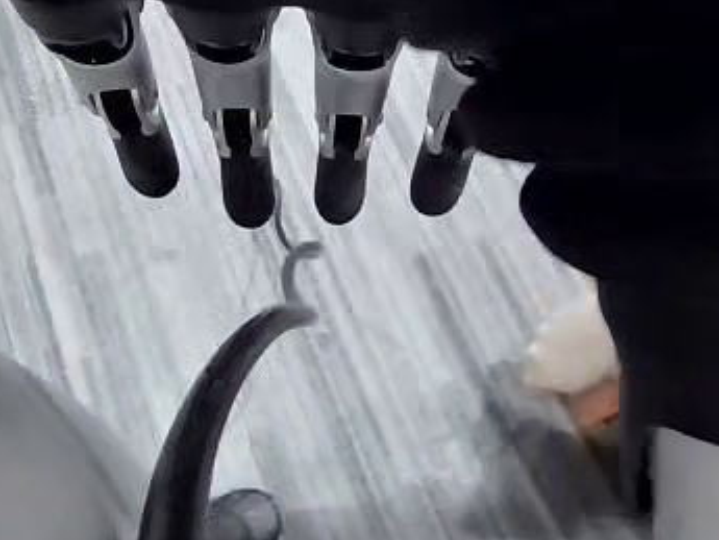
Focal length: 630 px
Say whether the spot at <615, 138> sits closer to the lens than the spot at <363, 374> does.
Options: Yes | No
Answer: Yes
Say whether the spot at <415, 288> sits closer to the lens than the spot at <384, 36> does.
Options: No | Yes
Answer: No
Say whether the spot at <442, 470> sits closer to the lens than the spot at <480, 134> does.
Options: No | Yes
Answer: No
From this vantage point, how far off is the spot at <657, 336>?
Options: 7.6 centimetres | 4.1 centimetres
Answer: 7.6 centimetres
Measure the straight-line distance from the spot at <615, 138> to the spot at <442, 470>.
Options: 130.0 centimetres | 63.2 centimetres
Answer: 63.2 centimetres
